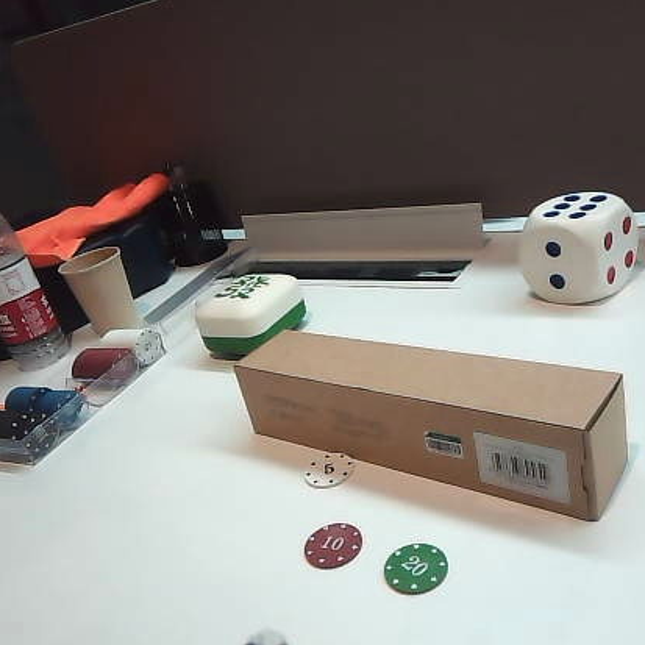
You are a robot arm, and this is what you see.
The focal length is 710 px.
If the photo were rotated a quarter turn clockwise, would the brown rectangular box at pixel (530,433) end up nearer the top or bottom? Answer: Bottom
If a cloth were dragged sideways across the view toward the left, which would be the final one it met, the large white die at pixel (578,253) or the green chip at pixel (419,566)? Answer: The green chip
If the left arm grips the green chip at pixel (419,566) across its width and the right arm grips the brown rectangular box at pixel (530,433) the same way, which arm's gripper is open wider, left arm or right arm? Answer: Right arm
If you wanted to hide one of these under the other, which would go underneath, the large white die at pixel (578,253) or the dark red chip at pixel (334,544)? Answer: The dark red chip
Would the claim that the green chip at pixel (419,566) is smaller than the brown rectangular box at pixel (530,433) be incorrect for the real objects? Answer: No
